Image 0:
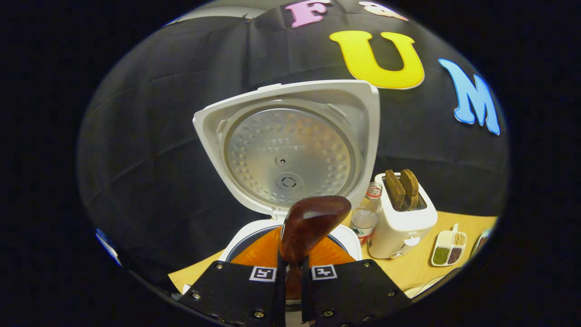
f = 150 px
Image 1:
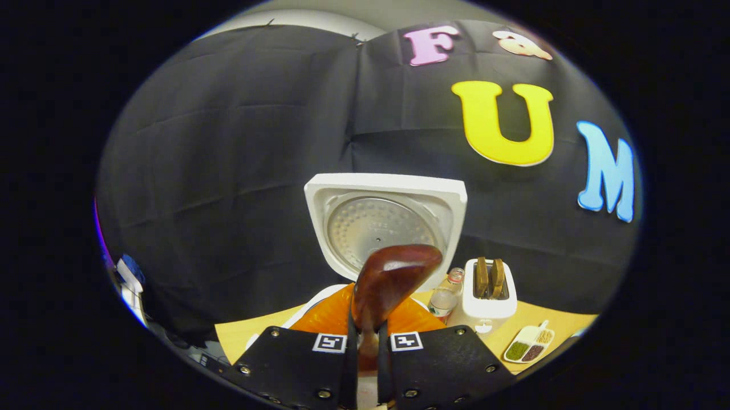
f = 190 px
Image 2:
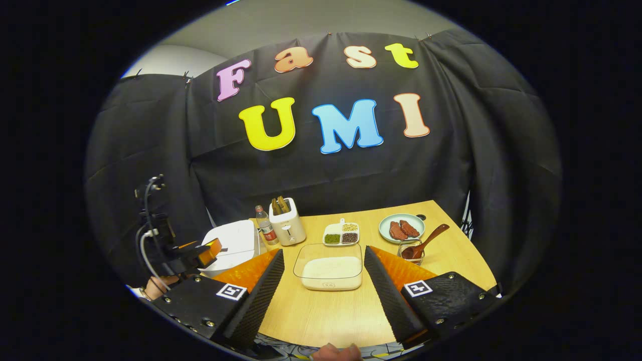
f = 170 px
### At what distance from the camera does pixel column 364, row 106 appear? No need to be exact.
30 inches.

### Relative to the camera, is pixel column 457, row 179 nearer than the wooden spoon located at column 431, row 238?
No.

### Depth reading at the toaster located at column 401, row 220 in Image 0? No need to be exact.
7 inches.

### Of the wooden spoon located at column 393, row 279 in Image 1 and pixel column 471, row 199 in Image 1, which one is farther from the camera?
Pixel column 471, row 199 in Image 1.

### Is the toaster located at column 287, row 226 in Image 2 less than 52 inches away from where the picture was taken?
Yes.

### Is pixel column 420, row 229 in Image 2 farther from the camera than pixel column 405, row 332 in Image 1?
Yes.

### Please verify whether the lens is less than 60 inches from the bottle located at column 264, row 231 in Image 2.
Yes.

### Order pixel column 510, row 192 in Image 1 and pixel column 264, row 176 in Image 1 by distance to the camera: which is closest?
Pixel column 510, row 192 in Image 1.

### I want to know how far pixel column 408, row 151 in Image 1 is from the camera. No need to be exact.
23 inches.

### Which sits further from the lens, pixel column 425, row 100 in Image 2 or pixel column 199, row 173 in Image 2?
Pixel column 199, row 173 in Image 2.

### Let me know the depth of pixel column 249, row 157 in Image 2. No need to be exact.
33 inches.

